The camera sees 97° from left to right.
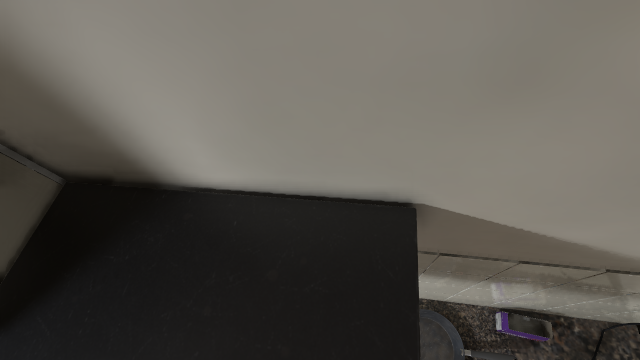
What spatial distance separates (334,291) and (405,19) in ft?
1.004

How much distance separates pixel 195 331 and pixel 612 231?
590 millimetres

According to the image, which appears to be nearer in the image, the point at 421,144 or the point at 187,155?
the point at 421,144

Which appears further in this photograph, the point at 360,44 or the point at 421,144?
the point at 421,144

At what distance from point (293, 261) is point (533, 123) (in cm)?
30.7

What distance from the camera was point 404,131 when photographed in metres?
0.281

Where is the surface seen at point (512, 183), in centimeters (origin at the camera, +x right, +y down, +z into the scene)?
(22.7, 0.4, 33.5)

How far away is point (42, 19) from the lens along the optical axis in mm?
223

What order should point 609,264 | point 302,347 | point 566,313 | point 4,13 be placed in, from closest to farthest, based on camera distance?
point 4,13
point 302,347
point 609,264
point 566,313

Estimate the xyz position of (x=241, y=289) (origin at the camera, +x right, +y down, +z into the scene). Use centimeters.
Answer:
(-10.4, 14.5, 37.8)

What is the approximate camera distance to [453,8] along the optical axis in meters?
0.175

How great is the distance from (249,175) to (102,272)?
0.839 ft

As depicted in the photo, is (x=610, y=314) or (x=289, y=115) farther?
(x=610, y=314)

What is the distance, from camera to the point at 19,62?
269 millimetres

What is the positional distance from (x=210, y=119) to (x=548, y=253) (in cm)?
60.9

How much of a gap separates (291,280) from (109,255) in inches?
11.07

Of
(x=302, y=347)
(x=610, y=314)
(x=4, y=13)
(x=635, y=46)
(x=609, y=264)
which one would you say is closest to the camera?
(x=635, y=46)

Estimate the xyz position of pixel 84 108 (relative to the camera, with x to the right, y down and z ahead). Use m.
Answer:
(-0.265, -0.080, 0.320)

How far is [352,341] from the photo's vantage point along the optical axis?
1.094 ft

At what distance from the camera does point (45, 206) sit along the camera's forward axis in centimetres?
48.7

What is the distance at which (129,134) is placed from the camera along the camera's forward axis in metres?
0.356

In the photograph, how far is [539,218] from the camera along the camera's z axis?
40.4 cm

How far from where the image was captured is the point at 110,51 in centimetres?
24.3
